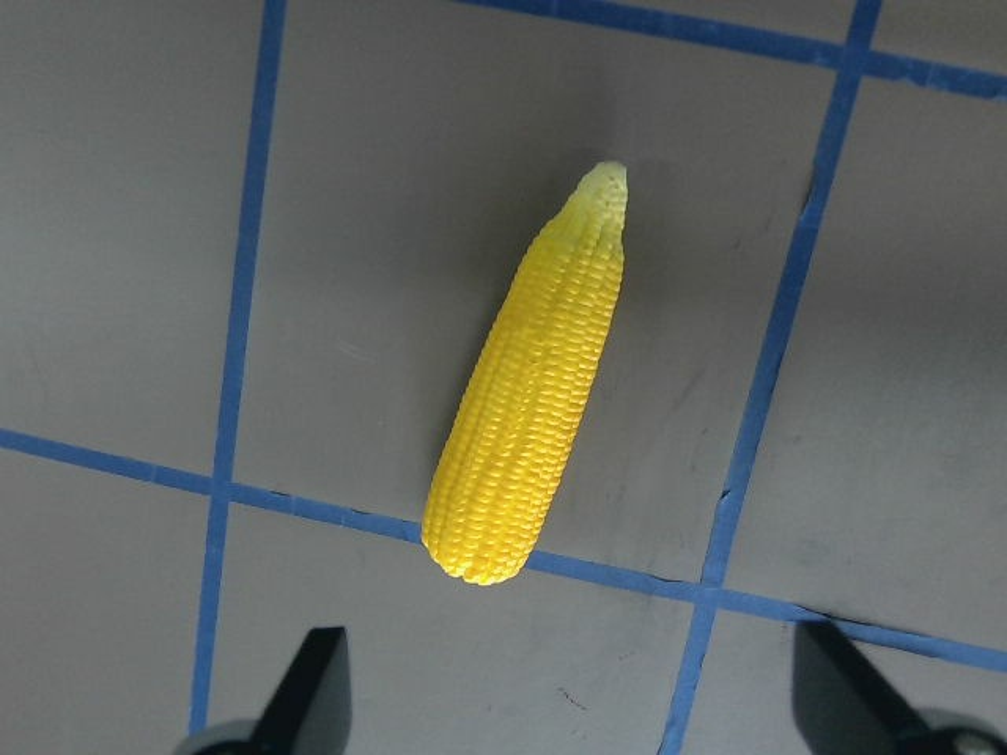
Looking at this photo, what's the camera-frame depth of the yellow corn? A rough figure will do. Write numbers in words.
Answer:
twenty-nine centimetres
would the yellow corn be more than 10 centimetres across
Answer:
no
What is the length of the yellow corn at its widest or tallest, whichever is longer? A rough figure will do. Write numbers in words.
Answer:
eighteen centimetres
